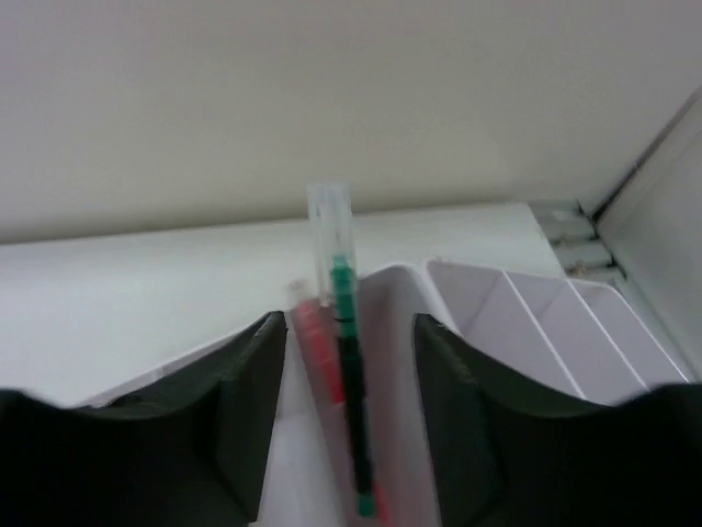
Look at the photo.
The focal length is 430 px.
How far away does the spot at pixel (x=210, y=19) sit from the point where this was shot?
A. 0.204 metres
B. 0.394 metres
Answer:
A. 0.204 metres
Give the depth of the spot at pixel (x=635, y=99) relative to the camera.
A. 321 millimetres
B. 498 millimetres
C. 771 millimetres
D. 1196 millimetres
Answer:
A. 321 millimetres
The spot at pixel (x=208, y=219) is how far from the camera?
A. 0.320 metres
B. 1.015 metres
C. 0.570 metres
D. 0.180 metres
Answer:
A. 0.320 metres
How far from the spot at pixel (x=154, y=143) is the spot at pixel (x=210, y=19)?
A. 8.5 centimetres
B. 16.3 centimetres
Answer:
A. 8.5 centimetres
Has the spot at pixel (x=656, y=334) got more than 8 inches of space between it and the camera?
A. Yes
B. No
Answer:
A. Yes
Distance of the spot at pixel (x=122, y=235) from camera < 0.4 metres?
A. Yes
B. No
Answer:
A. Yes
